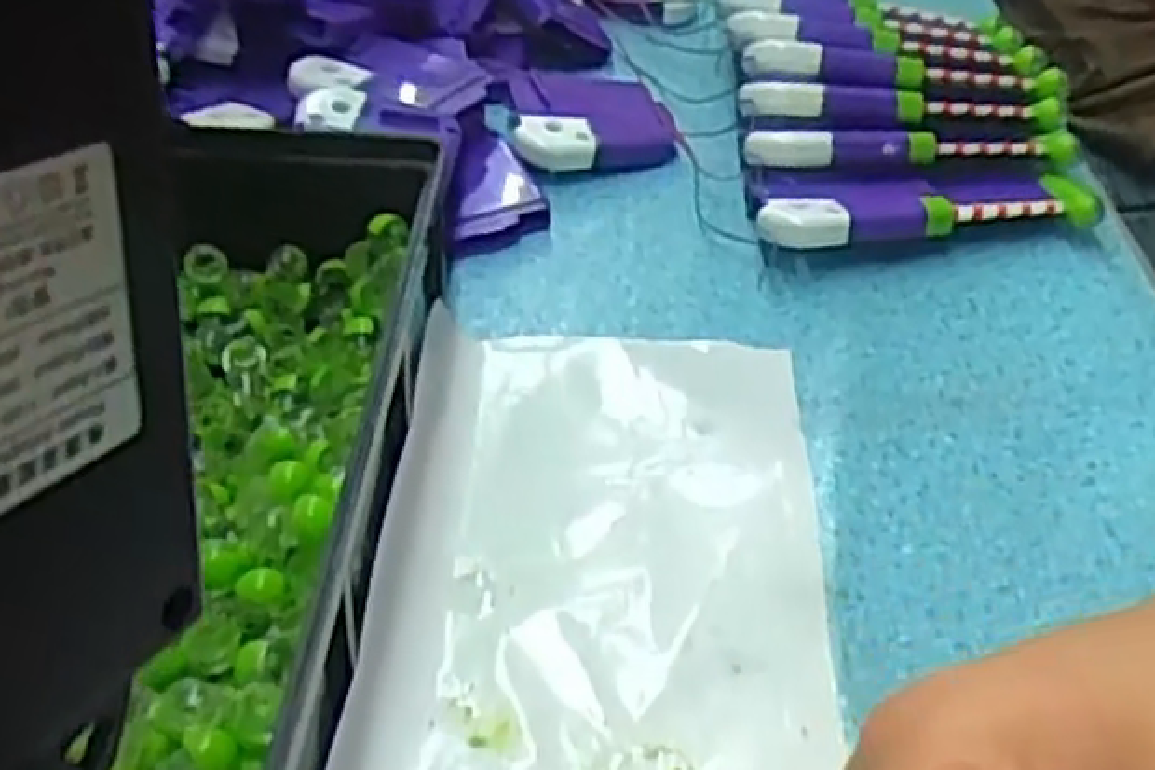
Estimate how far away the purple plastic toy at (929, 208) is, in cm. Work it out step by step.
Opposite edges: (753, 221), (1100, 201)
Actual size: about 11.9 cm
Apparent size = sqrt((1100 - 753)^2 + (221 - 201)^2) = 348 px
Focal length: about 1300 px
Depth = focal length * actual size / apparent size = 1300 * 11.9 / 348 = 44.5 cm
